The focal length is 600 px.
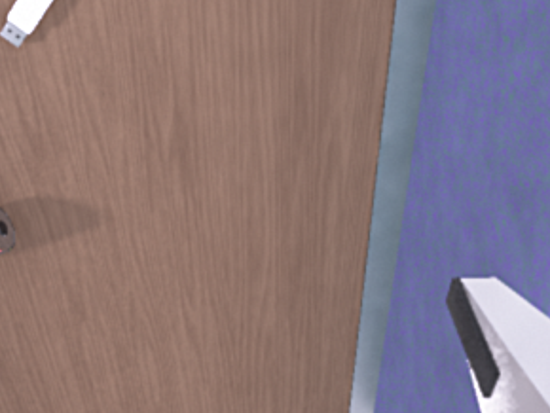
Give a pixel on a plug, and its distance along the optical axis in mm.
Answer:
(33,4), 330 mm

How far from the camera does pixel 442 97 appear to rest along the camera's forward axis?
952 millimetres

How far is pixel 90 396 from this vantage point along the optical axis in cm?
52.8

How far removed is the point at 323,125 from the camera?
39.7cm

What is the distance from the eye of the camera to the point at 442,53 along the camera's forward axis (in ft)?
3.10

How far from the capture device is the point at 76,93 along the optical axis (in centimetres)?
37.0

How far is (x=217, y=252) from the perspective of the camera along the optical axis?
17.63 inches
